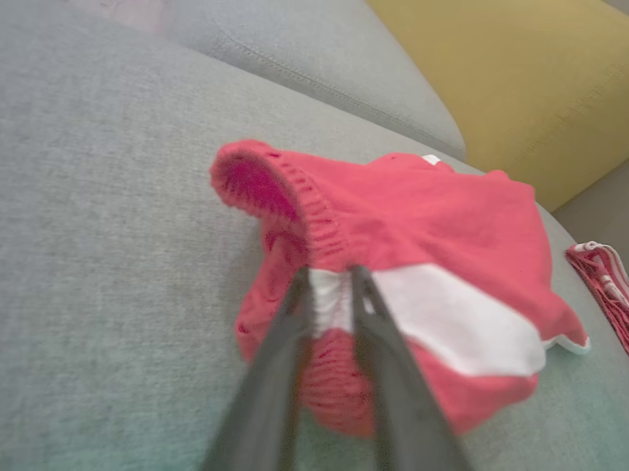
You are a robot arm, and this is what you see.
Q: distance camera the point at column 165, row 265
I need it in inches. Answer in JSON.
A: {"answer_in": 4.8}
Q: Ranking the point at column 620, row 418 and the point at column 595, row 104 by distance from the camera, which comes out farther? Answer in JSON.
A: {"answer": "point at column 595, row 104"}
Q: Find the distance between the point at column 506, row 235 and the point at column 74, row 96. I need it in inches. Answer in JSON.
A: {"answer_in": 9.3}
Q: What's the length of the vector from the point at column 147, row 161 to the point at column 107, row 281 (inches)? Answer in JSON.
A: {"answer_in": 2.5}
